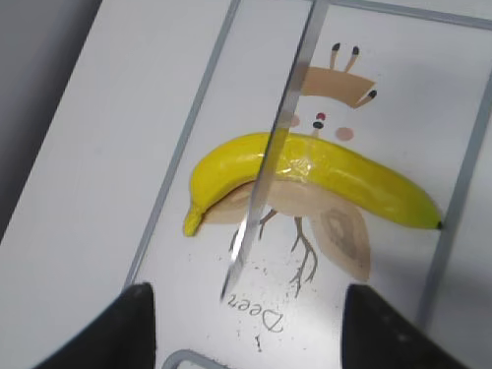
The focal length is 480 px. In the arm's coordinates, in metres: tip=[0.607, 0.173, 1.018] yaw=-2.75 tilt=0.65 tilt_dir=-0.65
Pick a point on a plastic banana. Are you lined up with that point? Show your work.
Plastic banana: at (318, 161)
Going straight down, the gripper lands at: (365, 301)
Gap right in the picture: about -0.026 m
Gap up in the picture: about 0.097 m
Picture right, in the arm's axes = (cos(yaw), sin(yaw)) = (cos(-2.75), sin(-2.75)) = (-0.924, -0.382)
Picture up, in the arm's axes = (-sin(yaw), cos(yaw)) = (0.382, -0.924)
Move = gap right * picture right + gap up * picture up = -0.026 * (-0.924, -0.382) + 0.097 * (0.382, -0.924) = (0.061, -0.080) m
Goal = tip + move = (0.607, 0.173) + (0.061, -0.080) = (0.668, 0.093) m
Length of the move = sqrt(0.061^2 + (-0.080)^2) = 0.101 m
Lined up (within 0.02 m)? 0.101 >= 0.02, so no
